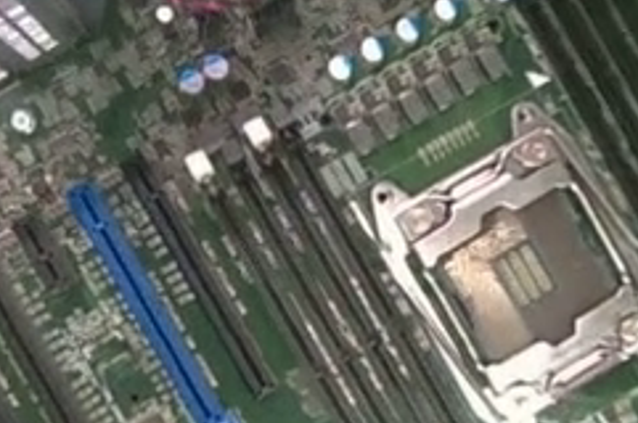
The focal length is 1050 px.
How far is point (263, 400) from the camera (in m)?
0.353
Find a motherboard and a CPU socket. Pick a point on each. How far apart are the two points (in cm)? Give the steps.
Motherboard: pixel (377, 255), depth ≈ 35.4 cm
CPU socket: pixel (525, 268), depth ≈ 35.7 cm
Difference in the image plane ≈ 5.1 cm
Depth difference = 35.7 - 35.4 = 0.3 cm
Straight-line distance = √(difference in the image plane² + depth difference²) = √(5.1² + 0.3²) = 5.1 cm
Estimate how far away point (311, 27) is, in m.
0.356
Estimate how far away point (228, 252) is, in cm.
35.2
